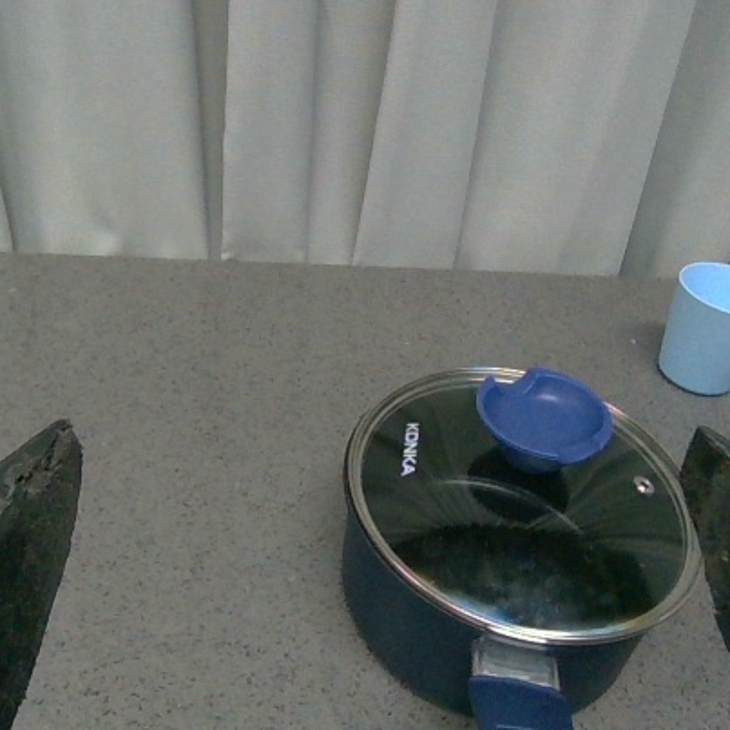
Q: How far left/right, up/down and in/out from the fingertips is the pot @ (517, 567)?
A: 82 millimetres to the right, 187 millimetres down, 139 millimetres forward
